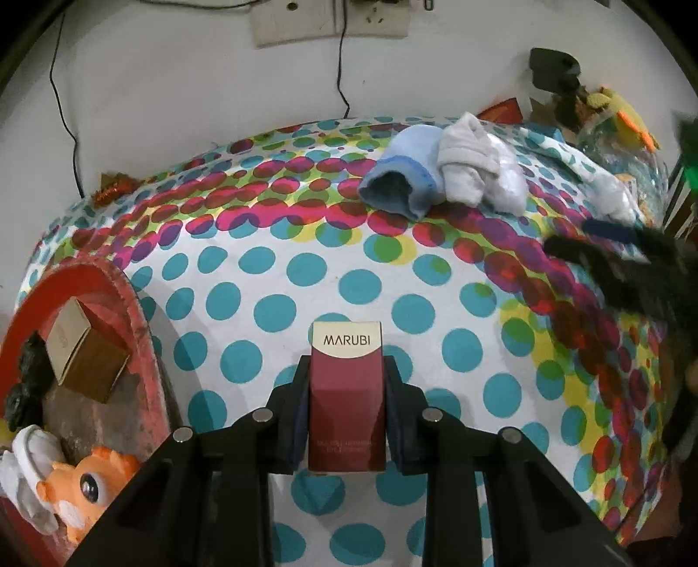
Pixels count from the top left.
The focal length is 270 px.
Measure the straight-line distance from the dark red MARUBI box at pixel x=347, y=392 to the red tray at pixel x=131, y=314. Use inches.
Approximately 4.5 in

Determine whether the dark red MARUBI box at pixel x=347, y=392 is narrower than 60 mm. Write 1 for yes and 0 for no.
1

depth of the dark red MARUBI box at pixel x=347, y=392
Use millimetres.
Approximately 96 mm

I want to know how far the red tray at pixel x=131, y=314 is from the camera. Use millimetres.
Approximately 105 mm

